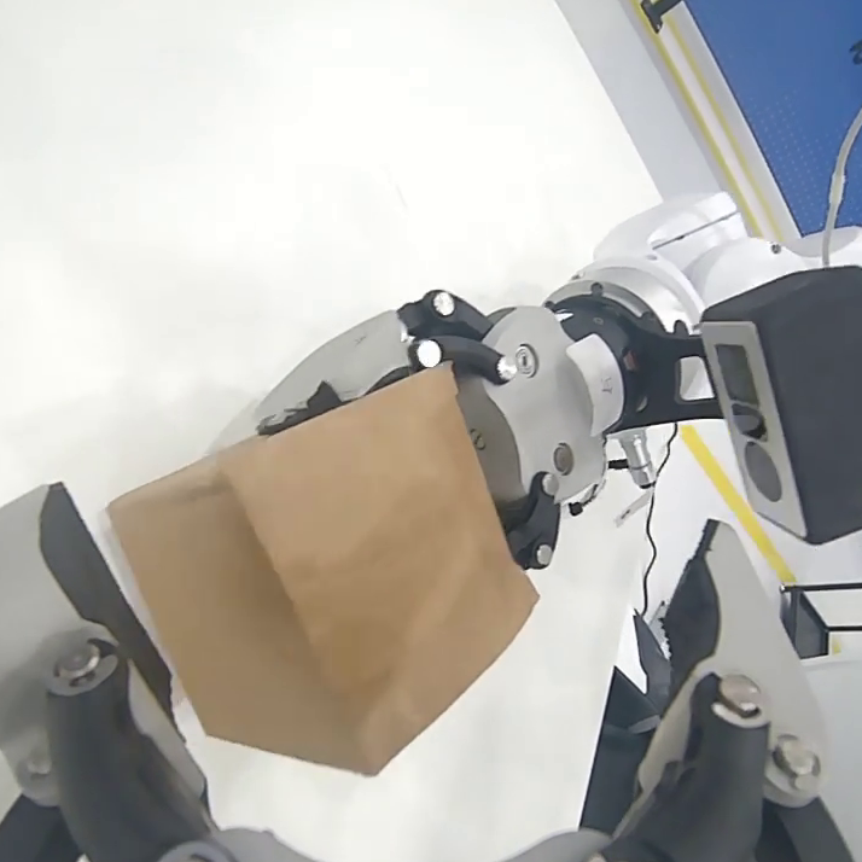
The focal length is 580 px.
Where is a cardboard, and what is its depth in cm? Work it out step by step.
Pixel: (327, 578)
Edges: (276, 435), (399, 751)
Size in the image = √((399 - 276)² + (751 - 435)²) = 339 px
Physical size ≈ 7.9 cm
Depth = focal length × physical size / size in the image = 580 × 7.9 / 339 = 13.5 cm
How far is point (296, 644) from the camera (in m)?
0.127
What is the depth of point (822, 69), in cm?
220.8
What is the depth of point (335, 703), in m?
0.128
